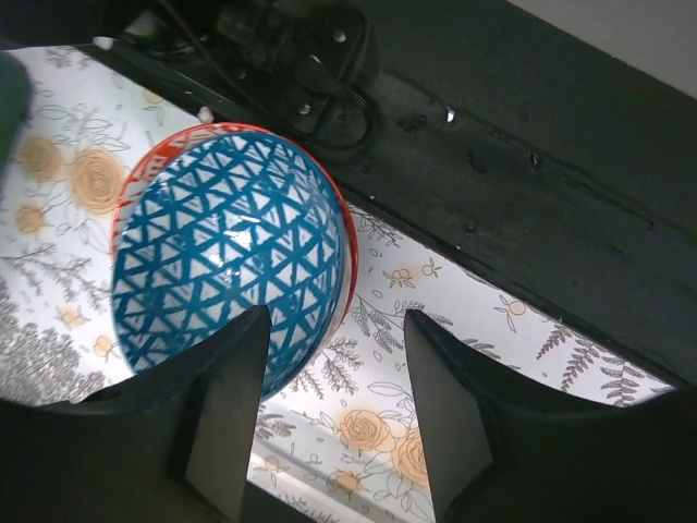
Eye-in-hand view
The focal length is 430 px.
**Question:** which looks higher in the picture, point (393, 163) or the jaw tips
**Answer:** Point (393, 163)

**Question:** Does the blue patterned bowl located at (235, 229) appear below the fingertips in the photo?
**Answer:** No

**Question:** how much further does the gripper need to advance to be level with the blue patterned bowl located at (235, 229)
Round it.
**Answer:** 0.06 metres

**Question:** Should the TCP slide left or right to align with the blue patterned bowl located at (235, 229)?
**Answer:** Left

